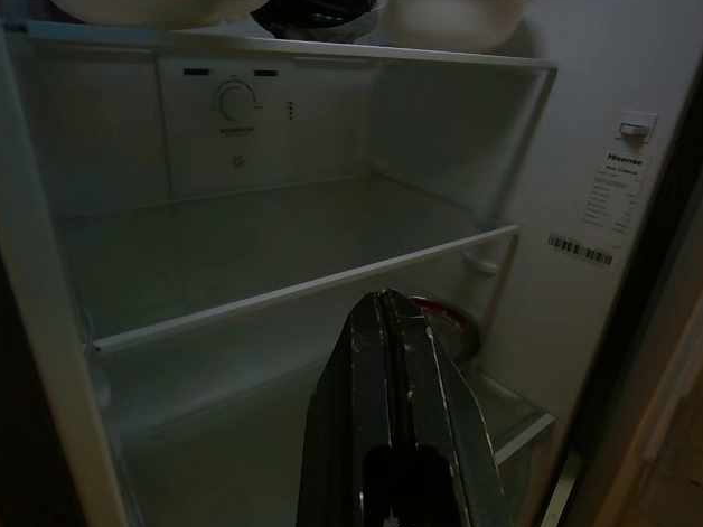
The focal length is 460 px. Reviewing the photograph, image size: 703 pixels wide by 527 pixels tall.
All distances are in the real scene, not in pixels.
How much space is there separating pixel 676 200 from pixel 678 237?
3.4cm

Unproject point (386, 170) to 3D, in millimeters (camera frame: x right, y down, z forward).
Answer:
(51, -133, 642)

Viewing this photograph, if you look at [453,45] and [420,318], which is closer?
[420,318]

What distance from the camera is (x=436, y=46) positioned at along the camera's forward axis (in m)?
0.40

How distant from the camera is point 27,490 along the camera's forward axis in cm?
17.0

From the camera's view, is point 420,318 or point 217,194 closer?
point 420,318

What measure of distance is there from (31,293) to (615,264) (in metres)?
0.47

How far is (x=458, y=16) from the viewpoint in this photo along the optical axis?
388mm

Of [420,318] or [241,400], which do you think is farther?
[241,400]

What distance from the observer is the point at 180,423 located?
47.7 cm

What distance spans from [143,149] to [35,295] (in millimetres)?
392

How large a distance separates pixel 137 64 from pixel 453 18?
1.038ft

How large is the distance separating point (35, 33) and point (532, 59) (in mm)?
393

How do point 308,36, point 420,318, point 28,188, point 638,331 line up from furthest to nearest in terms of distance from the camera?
1. point 638,331
2. point 308,36
3. point 28,188
4. point 420,318

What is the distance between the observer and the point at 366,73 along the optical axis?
2.038 feet

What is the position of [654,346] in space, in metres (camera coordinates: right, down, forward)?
(0.293, 0.080, 0.432)

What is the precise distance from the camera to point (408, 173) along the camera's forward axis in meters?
0.62

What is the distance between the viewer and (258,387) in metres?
0.53

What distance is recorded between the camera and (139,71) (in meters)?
0.47

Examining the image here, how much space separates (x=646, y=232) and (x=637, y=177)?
53 mm

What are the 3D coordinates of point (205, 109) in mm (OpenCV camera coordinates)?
(-167, -177, 517)

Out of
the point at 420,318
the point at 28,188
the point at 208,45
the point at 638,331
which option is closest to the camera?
the point at 420,318

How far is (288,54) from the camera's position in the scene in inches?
11.26
